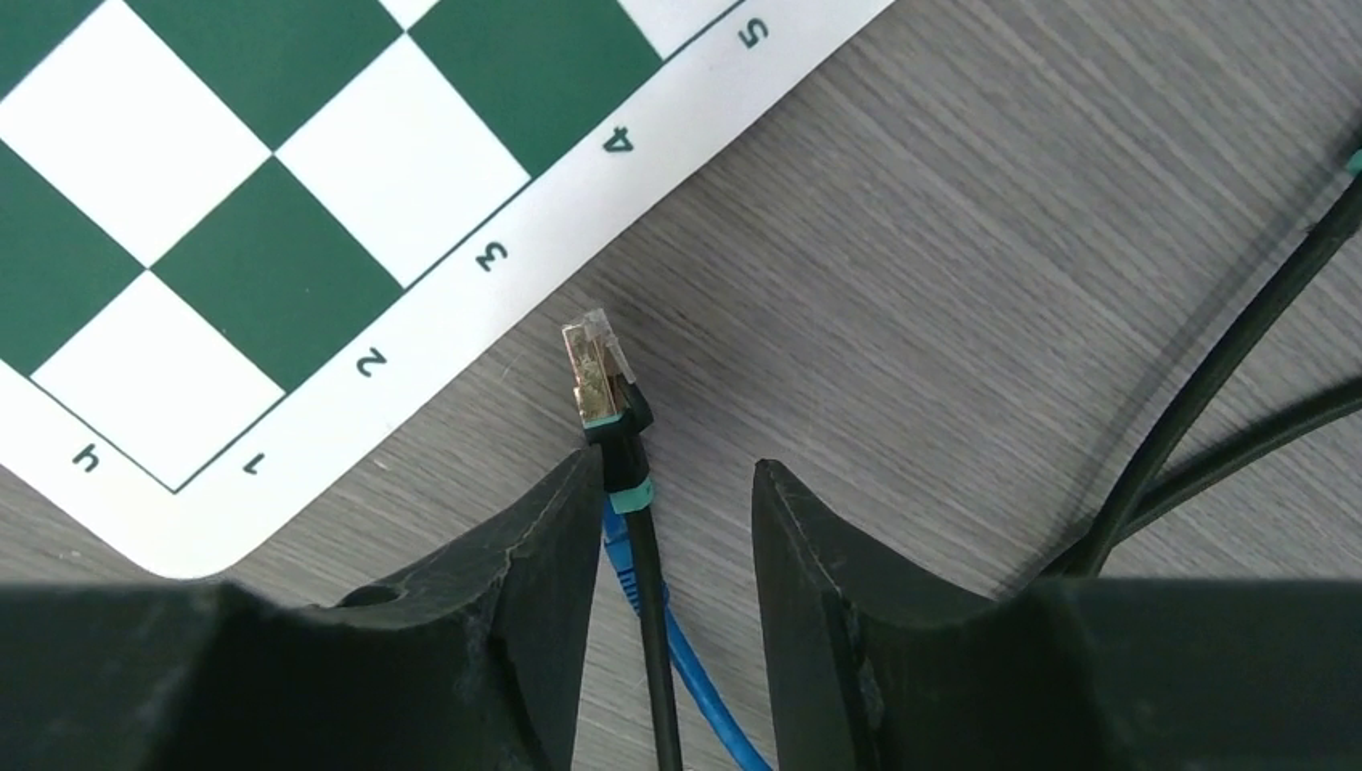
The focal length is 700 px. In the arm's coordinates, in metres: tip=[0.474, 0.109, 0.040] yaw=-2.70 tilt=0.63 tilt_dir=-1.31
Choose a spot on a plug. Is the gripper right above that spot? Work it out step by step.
Plug: pixel (596, 373)
Spot straight below the gripper: (660, 431)
Gap right in the image ≈ -0.016 m
Gap up in the image ≈ 0.018 m
Image right, in the arm's axes = (cos(yaw), sin(yaw)) = (cos(-2.70), sin(-2.70)) = (-0.904, -0.427)
Image up, in the arm's axes = (-sin(yaw), cos(yaw)) = (0.427, -0.904)
Move = gap right * image right + gap up * image up = -0.016 * (-0.904, -0.427) + 0.018 * (0.427, -0.904) = (0.022, -0.009) m
Goal = tip + move = (0.474, 0.109) + (0.022, -0.009) = (0.496, 0.100) m
Distance to move = sqrt(0.022^2 + (-0.009)^2) = 0.024 m
Lined up (within 0.02 m)? 0.024 >= 0.02, so no
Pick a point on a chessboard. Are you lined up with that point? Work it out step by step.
Chessboard: pixel (241, 193)
Spot straight below the gripper: (660, 431)
Gap right in the image ≈ -0.088 m
Gap up in the image ≈ 0.056 m
Image right, in the arm's axes = (cos(yaw), sin(yaw)) = (cos(-2.70), sin(-2.70)) = (-0.904, -0.427)
Image up, in the arm's axes = (-sin(yaw), cos(yaw)) = (0.427, -0.904)
Move = gap right * image right + gap up * image up = -0.088 * (-0.904, -0.427) + 0.056 * (0.427, -0.904) = (0.103, -0.013) m
Goal = tip + move = (0.474, 0.109) + (0.103, -0.013) = (0.577, 0.096) m
Distance to move = sqrt(0.103^2 + (-0.013)^2) = 0.104 m
Lined up (within 0.02 m)? 0.104 >= 0.02, so no
